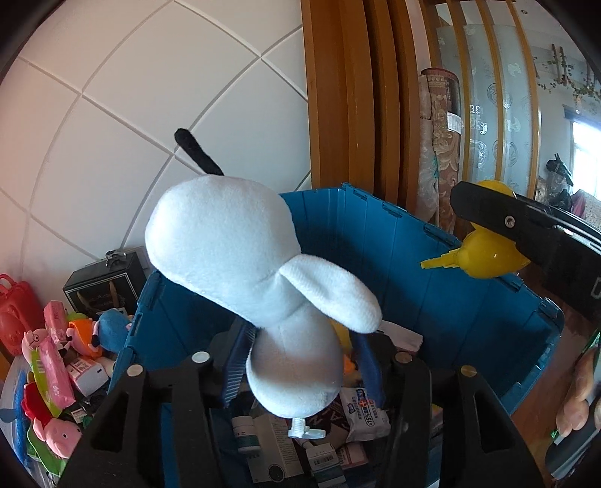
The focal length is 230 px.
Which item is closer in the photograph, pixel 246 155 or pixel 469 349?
pixel 469 349

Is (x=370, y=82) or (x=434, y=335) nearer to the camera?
(x=434, y=335)

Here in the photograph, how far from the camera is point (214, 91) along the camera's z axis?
515 mm

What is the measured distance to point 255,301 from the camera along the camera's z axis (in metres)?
0.090

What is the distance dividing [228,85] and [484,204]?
716 millimetres

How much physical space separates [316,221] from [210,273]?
19.59 inches

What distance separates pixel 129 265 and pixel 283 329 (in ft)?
1.989

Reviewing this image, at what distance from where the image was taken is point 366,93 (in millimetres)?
579

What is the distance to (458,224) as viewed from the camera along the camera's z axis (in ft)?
3.579

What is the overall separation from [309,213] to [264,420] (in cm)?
45.1

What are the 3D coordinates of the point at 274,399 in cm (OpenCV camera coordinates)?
(-1.2, 6.7, 9.1)

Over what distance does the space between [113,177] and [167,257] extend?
660 millimetres

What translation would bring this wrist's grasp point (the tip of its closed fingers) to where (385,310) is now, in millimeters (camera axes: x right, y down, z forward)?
(166, 75, 288)

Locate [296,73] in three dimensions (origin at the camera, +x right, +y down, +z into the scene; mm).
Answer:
(-12, -590, 591)

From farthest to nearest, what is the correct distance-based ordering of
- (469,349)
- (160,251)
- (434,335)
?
(434,335) → (469,349) → (160,251)

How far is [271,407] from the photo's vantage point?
0.094 metres

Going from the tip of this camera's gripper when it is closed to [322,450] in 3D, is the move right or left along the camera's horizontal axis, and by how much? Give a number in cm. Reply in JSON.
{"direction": "right", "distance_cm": 2.9}

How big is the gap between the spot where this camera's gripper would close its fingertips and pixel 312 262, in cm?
5.3

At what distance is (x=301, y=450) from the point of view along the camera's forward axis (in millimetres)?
231

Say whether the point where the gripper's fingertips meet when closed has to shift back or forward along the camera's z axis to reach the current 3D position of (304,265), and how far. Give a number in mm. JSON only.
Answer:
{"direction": "back", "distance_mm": 43}

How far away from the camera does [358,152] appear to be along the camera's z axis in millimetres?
664

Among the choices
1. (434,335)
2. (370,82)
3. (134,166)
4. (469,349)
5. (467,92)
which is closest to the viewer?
(469,349)

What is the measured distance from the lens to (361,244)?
0.484 metres

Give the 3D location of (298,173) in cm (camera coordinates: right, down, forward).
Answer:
(-0.4, -27.1, 75.3)

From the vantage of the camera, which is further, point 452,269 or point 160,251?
point 452,269

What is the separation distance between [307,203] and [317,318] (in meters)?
0.470

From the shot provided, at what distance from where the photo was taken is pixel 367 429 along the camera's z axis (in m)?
0.230
